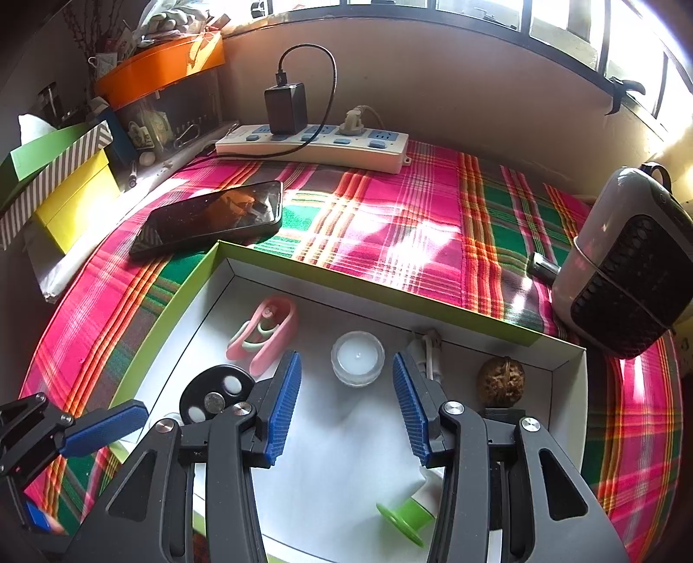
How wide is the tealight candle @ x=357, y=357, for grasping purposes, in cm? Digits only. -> 2.7
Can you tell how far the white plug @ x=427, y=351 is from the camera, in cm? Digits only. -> 13.5
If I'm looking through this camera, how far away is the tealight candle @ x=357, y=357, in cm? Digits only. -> 13.0
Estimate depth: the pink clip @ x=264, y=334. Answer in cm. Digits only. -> 14.2
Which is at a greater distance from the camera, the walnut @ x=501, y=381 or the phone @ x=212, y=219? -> phone
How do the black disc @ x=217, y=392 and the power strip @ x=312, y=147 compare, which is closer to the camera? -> black disc
